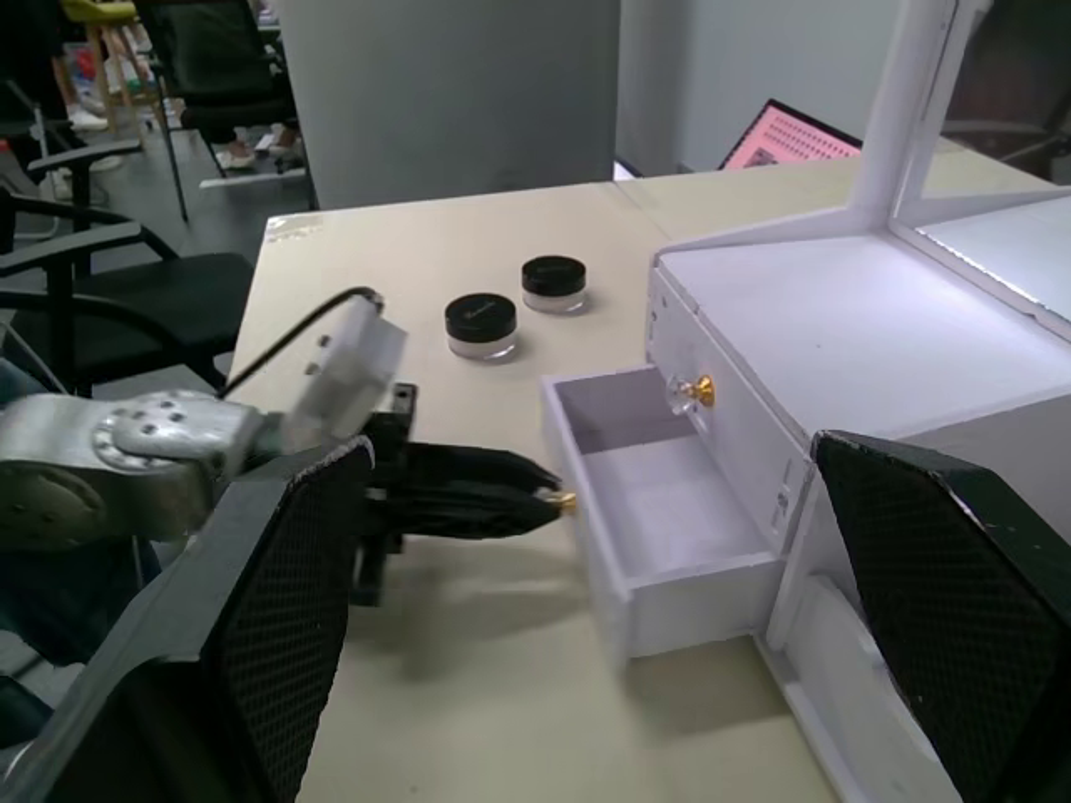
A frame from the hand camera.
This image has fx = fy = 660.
- If one sentence says the gold knob is not left of centre and another says the gold knob is not right of centre, which sentence is correct, the first or the second?
= the first
- The gold knob should sit in the middle of the final image. Trimming is not allowed, only adding canvas: which side, right or left?
= right
